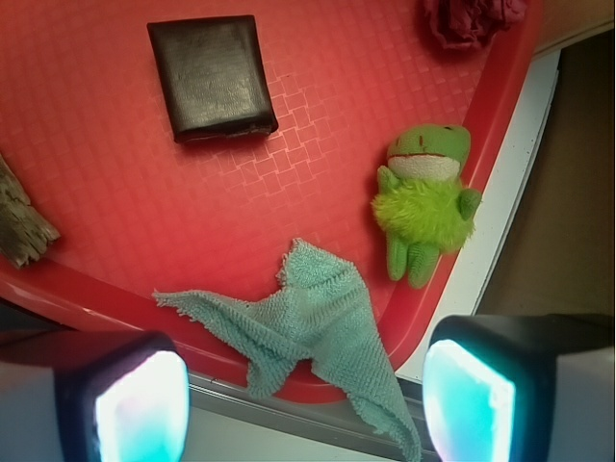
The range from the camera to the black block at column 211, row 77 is 12 centimetres.
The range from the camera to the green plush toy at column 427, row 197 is 15 centimetres.
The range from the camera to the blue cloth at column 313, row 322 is 16 centimetres.
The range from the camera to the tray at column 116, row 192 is 15 centimetres.
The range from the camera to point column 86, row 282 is 14 centimetres.
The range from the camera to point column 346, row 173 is 17 centimetres.
